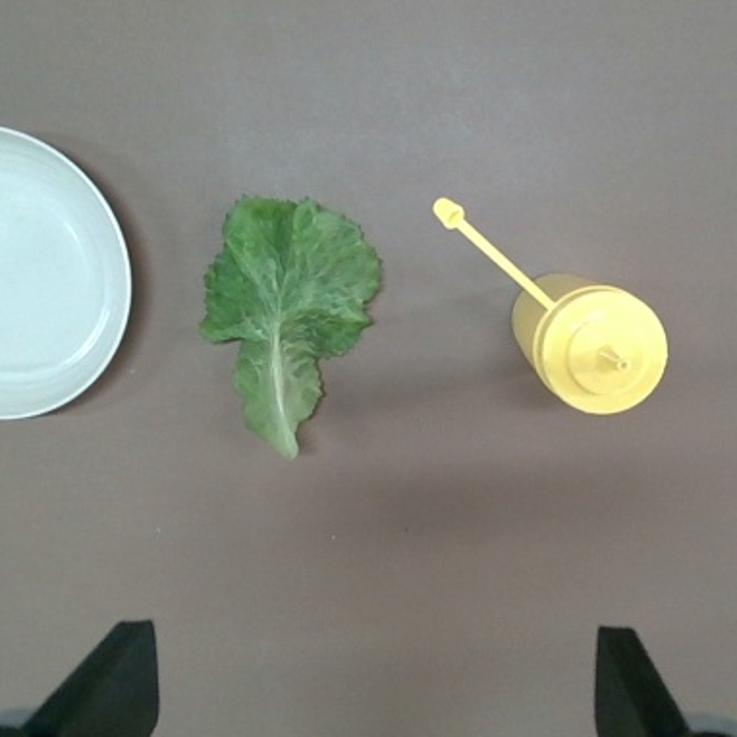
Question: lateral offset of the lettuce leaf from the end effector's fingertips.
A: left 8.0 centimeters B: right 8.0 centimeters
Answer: A

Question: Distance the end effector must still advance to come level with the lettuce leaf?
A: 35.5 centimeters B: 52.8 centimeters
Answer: A

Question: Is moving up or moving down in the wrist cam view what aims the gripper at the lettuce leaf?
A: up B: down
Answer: A

